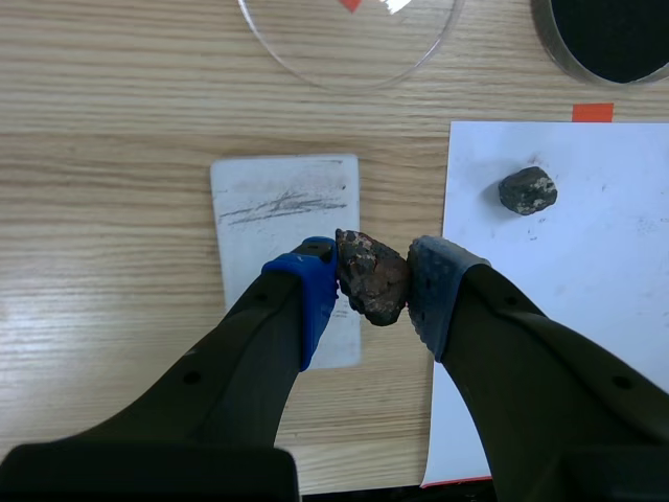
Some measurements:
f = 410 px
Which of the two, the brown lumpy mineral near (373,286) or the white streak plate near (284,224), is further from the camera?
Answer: white streak plate
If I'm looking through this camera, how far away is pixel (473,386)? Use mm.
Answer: 110
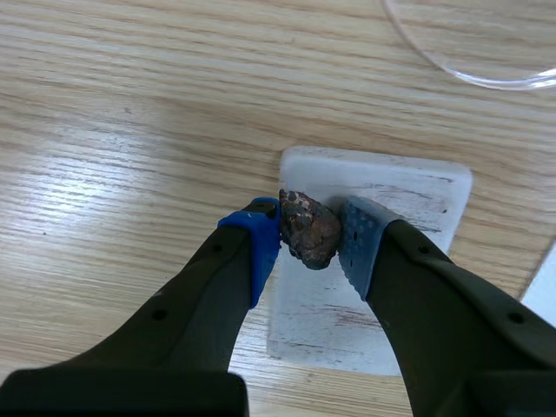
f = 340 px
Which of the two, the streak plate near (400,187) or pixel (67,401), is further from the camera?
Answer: streak plate near (400,187)
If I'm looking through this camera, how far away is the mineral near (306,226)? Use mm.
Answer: 128
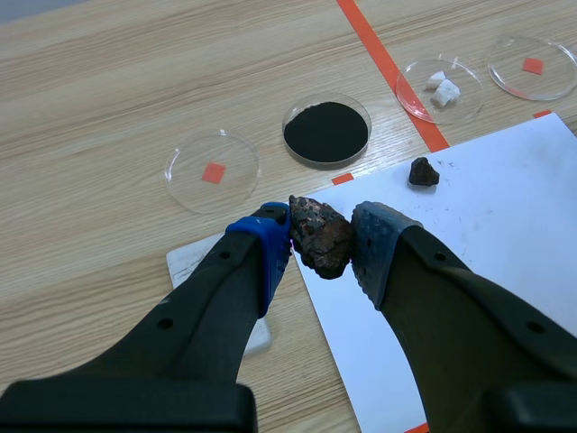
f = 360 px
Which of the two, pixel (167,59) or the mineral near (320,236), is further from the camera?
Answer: pixel (167,59)
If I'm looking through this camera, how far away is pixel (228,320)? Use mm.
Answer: 93
